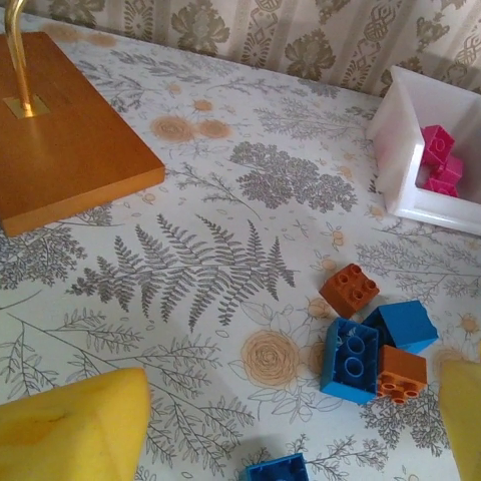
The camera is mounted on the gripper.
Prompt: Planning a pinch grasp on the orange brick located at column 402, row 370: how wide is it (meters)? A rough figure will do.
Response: About 0.03 m across.

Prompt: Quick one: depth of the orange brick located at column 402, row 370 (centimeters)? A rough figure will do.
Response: It's about 25 cm away.

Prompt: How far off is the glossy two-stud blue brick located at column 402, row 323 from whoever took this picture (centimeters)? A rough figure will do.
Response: Depth: 27 cm.

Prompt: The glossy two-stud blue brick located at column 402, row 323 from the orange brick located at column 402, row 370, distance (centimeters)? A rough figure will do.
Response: Around 3 cm, point to point.

